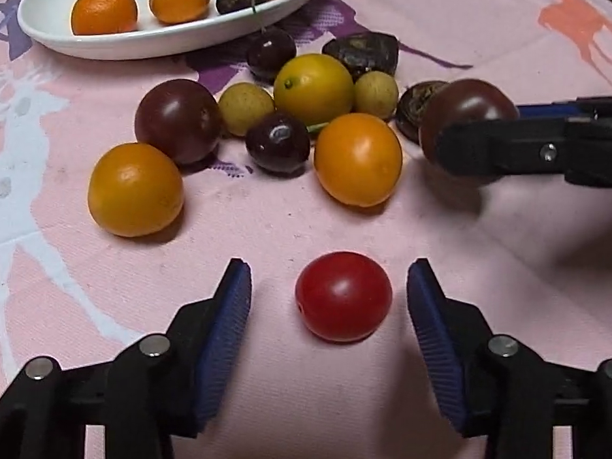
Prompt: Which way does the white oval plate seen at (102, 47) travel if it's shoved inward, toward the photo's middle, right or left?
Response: right

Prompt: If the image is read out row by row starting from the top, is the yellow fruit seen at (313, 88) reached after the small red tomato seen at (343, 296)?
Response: no

